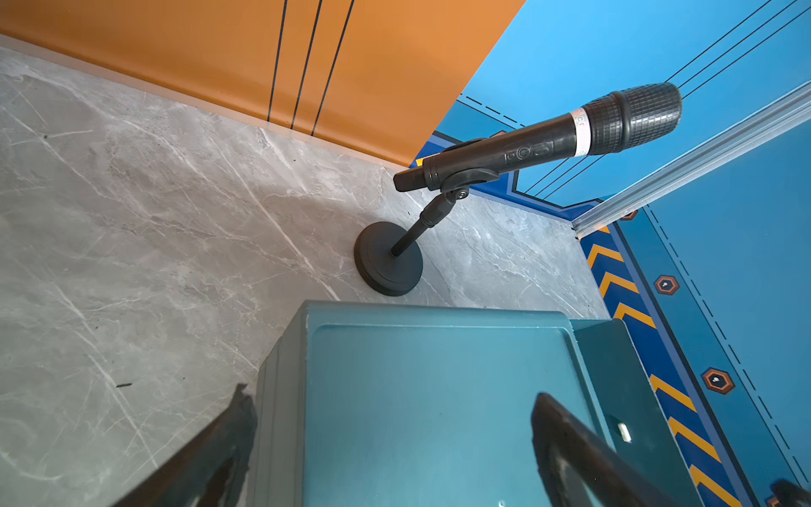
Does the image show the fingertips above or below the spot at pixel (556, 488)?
Above.
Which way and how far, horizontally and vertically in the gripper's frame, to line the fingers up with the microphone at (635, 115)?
7.1 inches right; 3.0 inches up.
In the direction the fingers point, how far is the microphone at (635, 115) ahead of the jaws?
6.8 inches.
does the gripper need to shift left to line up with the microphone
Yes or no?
No.
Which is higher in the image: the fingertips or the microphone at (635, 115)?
The microphone at (635, 115).
